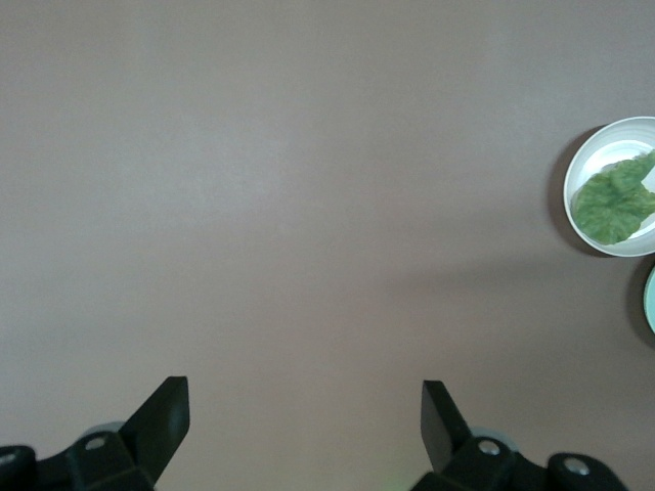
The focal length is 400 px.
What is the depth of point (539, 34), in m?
0.56
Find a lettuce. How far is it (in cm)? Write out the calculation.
Pixel: (612, 204)
Opposite edges: (606, 171), (637, 230)
Size in pixels = √((637 − 606)² + (230 − 171)²) = 67 px
Actual size ≈ 10.2 cm
Distance from the camera = focal length × actual size / size in pixels = 400 × 10.2 / 67 = 60.9 cm
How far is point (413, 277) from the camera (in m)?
0.62
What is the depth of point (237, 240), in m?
0.63
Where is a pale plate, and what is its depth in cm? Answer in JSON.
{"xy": [626, 138], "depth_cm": 56.8}
